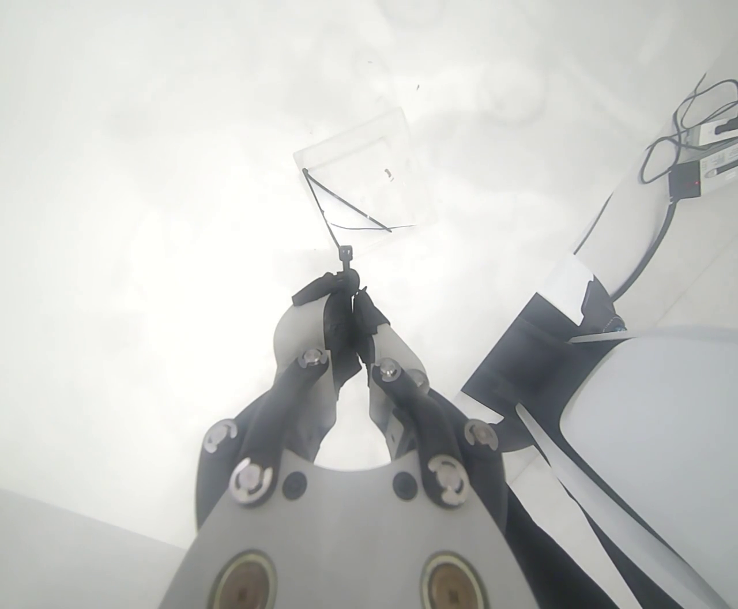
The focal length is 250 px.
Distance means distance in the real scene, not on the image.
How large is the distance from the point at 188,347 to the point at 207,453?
0.23 meters

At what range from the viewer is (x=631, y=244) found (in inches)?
40.86

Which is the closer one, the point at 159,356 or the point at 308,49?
the point at 308,49

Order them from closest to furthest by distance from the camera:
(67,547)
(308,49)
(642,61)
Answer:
(308,49) < (642,61) < (67,547)

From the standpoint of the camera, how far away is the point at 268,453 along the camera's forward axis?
0.06 meters

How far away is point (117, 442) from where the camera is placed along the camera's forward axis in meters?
0.27

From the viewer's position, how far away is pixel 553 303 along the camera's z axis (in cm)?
65.6

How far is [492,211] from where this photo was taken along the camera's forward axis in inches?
10.42

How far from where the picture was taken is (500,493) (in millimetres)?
62

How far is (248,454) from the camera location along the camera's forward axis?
0.06 m

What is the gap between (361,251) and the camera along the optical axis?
0.26m

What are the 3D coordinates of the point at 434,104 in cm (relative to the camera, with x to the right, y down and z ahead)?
(7.3, -18.3, 23.8)

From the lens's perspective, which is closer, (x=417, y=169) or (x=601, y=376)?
(x=417, y=169)

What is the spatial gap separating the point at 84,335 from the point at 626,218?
1584mm

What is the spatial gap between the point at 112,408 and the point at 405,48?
44.6 centimetres

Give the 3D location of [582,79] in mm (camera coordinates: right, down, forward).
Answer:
(219, -214, 248)

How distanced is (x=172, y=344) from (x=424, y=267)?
268 mm
